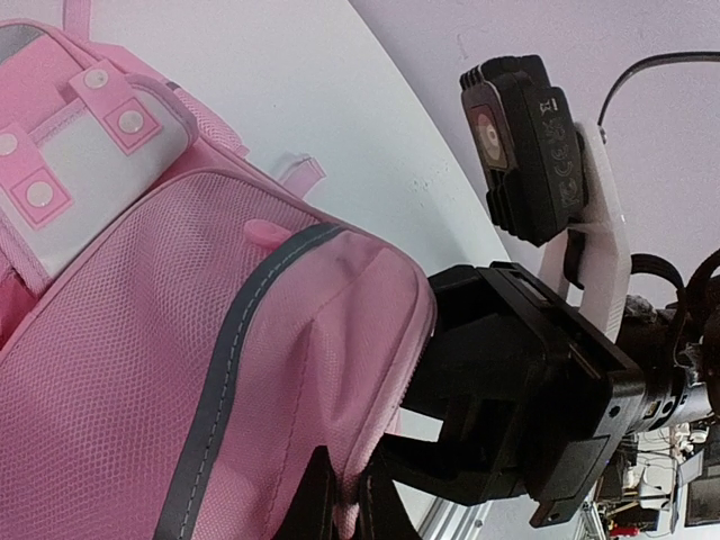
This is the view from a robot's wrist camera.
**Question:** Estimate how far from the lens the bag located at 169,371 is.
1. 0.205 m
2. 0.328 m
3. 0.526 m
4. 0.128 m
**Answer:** 4

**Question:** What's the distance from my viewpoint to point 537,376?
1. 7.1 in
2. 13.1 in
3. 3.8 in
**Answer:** 3

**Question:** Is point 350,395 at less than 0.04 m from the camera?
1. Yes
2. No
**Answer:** 2

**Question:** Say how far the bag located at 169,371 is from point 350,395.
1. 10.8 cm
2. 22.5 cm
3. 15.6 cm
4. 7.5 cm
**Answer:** 4

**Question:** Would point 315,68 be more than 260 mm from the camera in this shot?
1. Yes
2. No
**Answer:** 1

